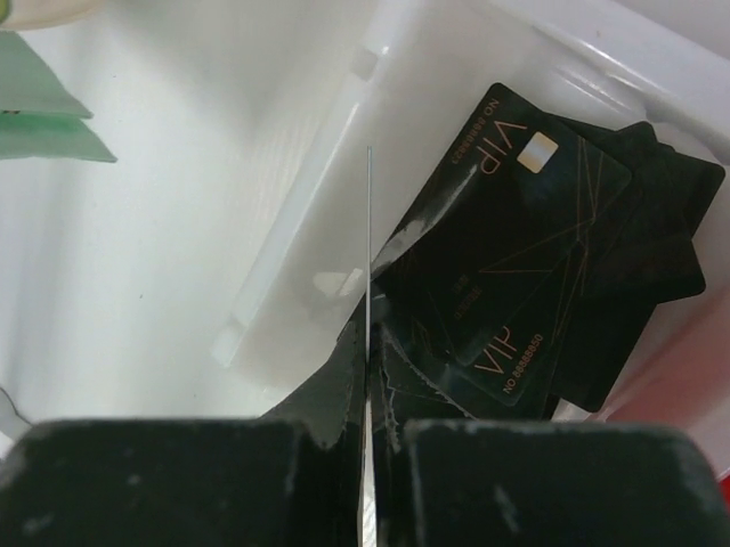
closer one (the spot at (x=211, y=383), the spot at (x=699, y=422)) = The spot at (x=699, y=422)
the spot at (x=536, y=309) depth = 16.4 centimetres
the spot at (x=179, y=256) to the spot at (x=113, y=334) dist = 9.4 centimetres
